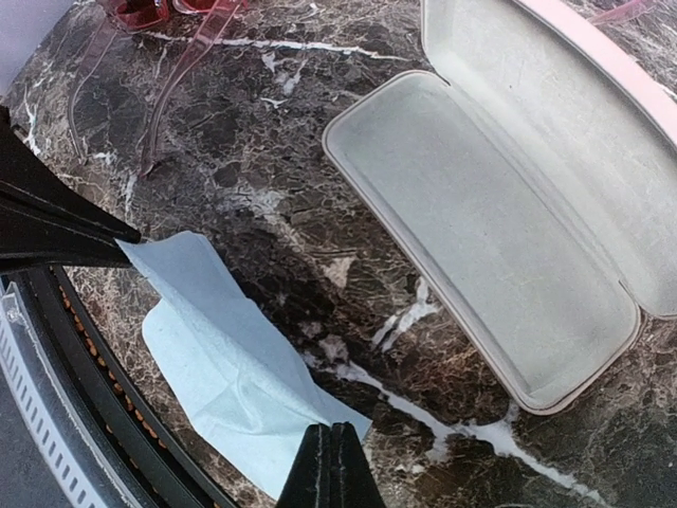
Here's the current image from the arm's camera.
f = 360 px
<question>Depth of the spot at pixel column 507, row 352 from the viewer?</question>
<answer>About 13.5 cm.</answer>
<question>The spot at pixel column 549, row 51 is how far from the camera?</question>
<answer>About 9.8 cm.</answer>
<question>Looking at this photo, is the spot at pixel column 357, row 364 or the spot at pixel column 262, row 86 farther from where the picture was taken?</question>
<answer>The spot at pixel column 262, row 86.</answer>
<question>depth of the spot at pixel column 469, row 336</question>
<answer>About 14.0 cm.</answer>
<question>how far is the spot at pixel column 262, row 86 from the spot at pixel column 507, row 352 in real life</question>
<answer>About 19.6 cm.</answer>
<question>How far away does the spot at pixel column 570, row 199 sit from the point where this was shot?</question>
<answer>About 12.9 cm.</answer>
